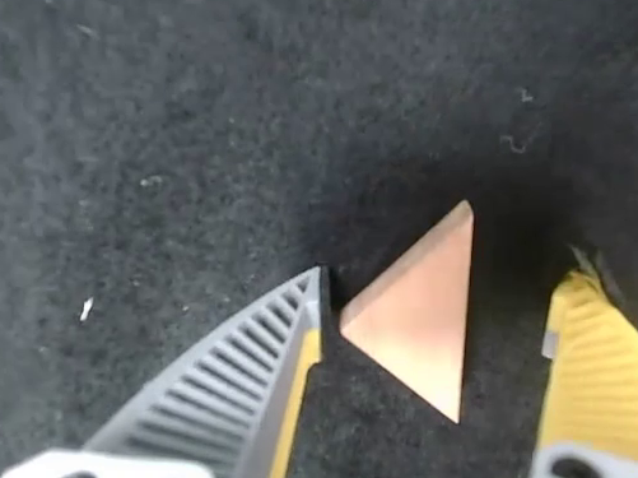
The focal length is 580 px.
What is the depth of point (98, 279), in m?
0.11
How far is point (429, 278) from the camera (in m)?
0.11
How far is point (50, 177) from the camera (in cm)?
9.7
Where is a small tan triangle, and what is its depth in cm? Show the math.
Location: (420, 307)
Opposite edges: (347, 303), (466, 312)
Size in the image = sqrt((466 - 347)^2 + (312 - 303)^2) = 119 px
Real size: about 2.3 cm
Depth = focal length * real size / size in the image = 580 * 2.3 / 119 = 11.2 cm
